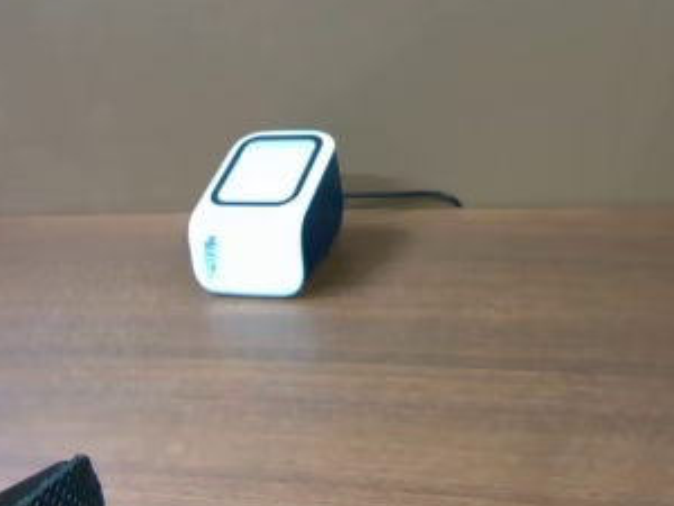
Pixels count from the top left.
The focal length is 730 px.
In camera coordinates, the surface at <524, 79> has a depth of 22 in.
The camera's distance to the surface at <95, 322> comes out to 22 in.
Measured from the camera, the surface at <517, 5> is 21 in away.
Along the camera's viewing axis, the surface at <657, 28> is 20 in out.
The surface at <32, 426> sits 18 in from the camera.
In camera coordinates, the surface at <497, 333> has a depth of 18 in.
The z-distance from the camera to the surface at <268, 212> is 21 in.
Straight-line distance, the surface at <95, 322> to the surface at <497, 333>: 11 in.
